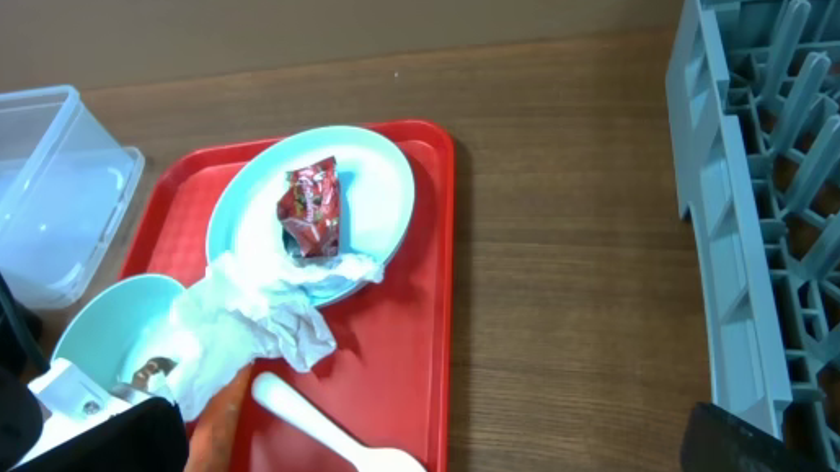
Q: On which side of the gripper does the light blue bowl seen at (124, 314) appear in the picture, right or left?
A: left
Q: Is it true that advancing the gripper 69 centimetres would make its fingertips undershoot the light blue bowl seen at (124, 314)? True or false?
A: False
